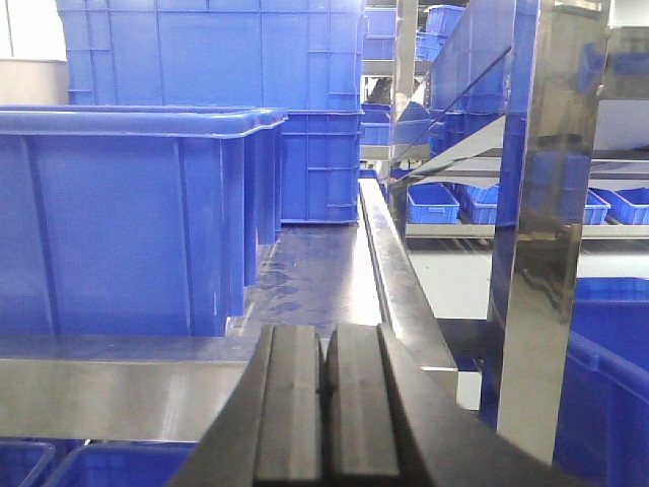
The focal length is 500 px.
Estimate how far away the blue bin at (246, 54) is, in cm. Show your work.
Actual span ≈ 40.5 cm
Opposite edges: (67, 54), (361, 54)
Apparent span = 361 − 67 = 294 px
Depth = focal length × actual span / apparent span = 500 × 40.5 / 294 = 68.9 cm
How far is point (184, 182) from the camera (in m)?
0.340
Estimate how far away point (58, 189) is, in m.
0.345
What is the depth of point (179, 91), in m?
0.701
